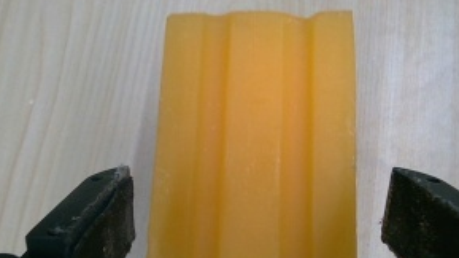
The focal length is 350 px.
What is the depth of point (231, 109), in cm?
12.1
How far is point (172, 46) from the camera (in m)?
0.128
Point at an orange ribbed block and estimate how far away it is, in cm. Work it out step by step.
Position in the image: (253, 250)
Endpoints: (156, 166), (354, 166)
Size in the image = 354 − 156 = 198 px
True size ≈ 6.8 cm
Depth = focal length × true size / size in the image = 350 × 6.8 / 198 = 12.0 cm
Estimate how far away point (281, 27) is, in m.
0.126
